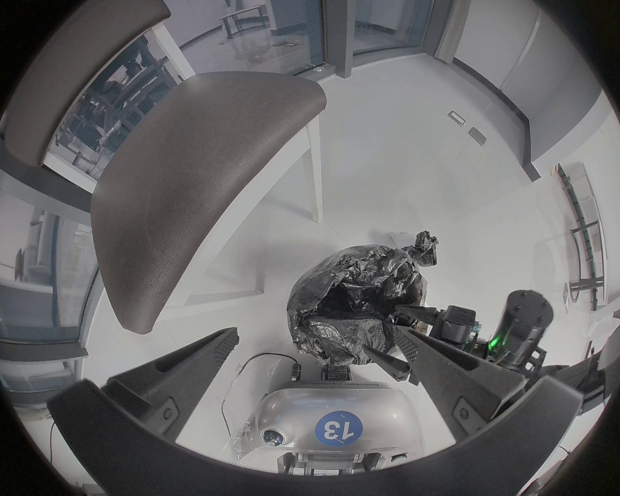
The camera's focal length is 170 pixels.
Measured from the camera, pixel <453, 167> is 58.1 cm away.
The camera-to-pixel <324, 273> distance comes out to 26.9 cm.
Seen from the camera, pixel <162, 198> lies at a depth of 13.1 cm.
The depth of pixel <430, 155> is 59.9 cm.
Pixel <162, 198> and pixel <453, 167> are 99.4 cm apart.
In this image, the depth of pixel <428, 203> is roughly 56.0 cm.
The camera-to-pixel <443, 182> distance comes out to 57.1 cm.
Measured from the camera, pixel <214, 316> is 54.6 cm away.
